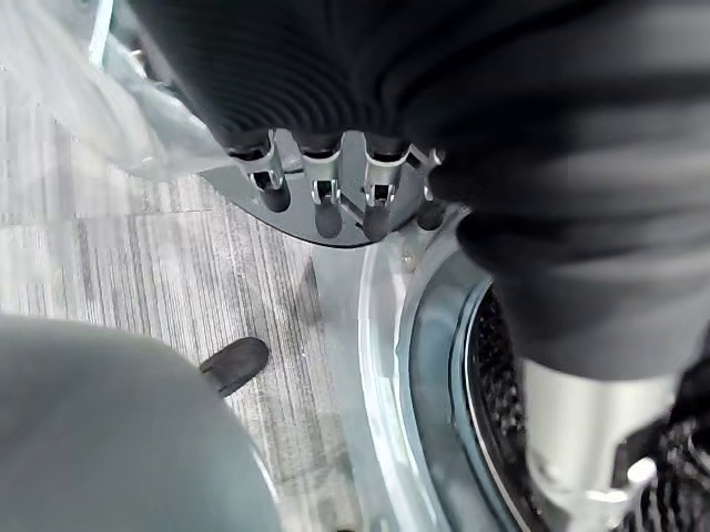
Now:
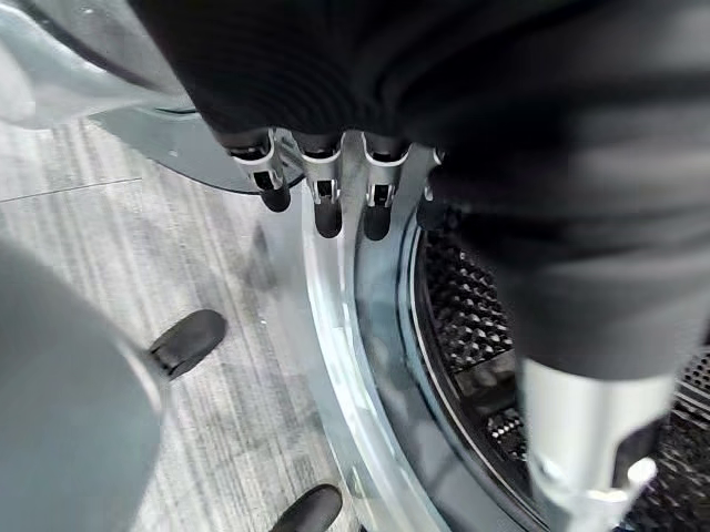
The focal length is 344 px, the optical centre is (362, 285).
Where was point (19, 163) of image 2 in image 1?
[107, 186]
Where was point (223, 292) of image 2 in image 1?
[270, 321]
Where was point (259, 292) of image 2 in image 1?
[303, 325]
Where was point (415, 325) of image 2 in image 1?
[466, 388]
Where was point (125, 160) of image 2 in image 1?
[200, 192]
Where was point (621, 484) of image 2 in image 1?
on the gripper
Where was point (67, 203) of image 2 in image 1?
[143, 226]
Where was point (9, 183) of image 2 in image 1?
[96, 204]
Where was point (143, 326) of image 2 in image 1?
[194, 347]
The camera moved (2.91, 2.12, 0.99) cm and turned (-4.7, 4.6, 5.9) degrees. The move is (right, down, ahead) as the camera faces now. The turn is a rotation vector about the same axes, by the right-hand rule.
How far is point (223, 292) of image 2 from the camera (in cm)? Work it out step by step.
Match in image 1: (270, 321)
Lens distortion: small
Corrected for the turn = (270, 321) rotated by (4.7, -4.6, -5.9) degrees = (243, 304)
Parallax in x = 243 - 223 = 20 px
Pixels from centre = 243 - 362 = -119 px
Depth = (focal length · move right - pixels from centre · move ahead) / parallax = (344 · 2.91 - (-119) · 0.99) / 20 = (1001.04 - (-117.81)) / 20 = 1118.85 / 20 = 55.9 cm
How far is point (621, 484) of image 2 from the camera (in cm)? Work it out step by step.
Match in image 1: it moves with the camera, so can't triangulate
Depth by eye ≈ 7.4 cm
